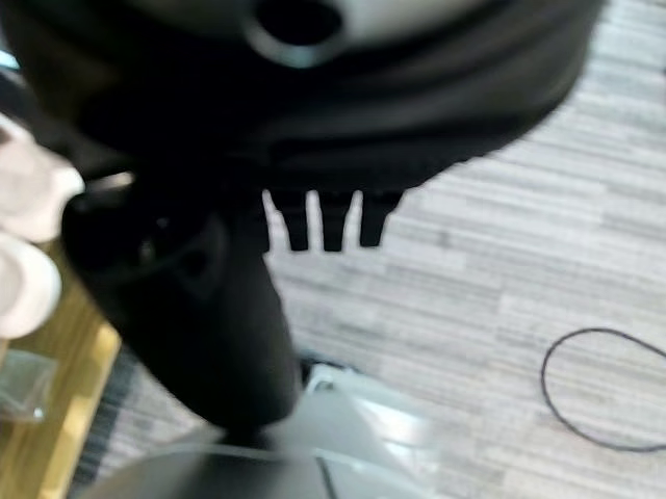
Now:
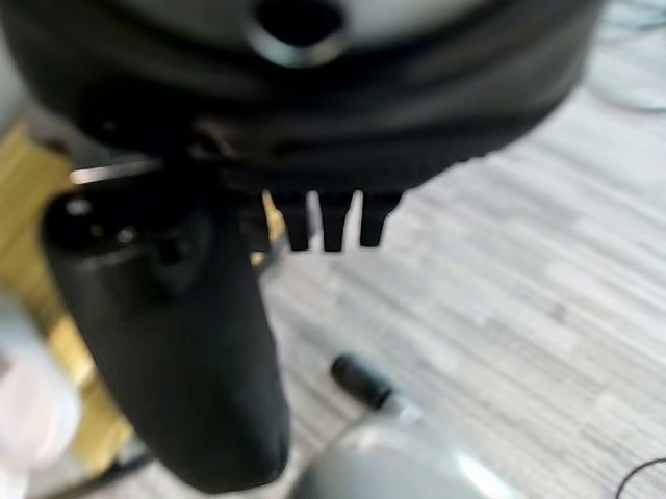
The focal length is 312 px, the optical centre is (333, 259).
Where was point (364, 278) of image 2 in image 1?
hidden
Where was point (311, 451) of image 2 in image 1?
hidden
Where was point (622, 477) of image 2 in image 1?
[541, 363]
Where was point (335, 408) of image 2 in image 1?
hidden
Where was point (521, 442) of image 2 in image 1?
[449, 365]
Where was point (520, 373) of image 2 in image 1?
[430, 304]
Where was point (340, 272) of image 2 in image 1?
hidden
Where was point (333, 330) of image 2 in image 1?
hidden
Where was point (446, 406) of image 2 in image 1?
[376, 359]
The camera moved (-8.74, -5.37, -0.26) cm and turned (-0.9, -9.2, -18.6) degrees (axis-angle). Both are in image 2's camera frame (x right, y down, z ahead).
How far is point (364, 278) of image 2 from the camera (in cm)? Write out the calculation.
Match in image 1: hidden, so can't triangulate
Depth ≈ 59.0 cm
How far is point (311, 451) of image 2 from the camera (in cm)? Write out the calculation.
Match in image 1: hidden, so can't triangulate
Depth ≈ 52.2 cm
